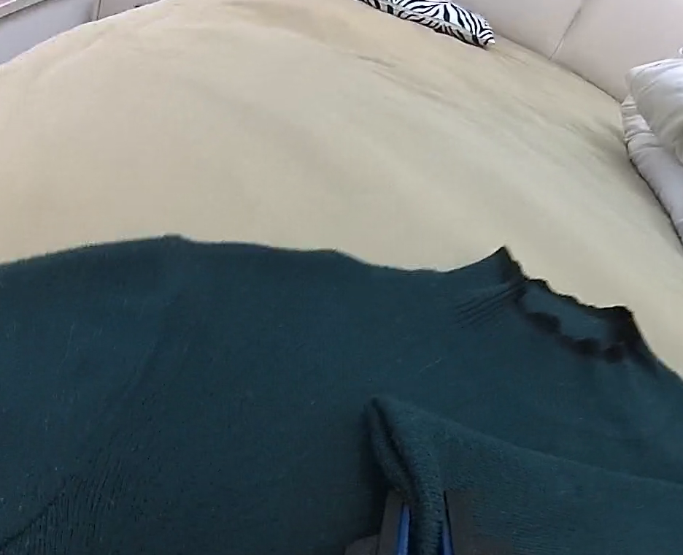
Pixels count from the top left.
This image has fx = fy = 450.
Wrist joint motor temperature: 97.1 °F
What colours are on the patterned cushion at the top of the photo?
Black and white
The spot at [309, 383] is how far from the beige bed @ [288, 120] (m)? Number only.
0.213
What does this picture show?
A gripper is holding a fold of a dark green sweater spread out on a beige surface, with a zebra-striped cushion and white pillows near the edges.
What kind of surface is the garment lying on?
A beige, fabric-covered bed
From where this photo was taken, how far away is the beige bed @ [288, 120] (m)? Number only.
0.299
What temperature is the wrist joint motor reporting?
97.1 °F
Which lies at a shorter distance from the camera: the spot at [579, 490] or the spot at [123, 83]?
spot at [579, 490]
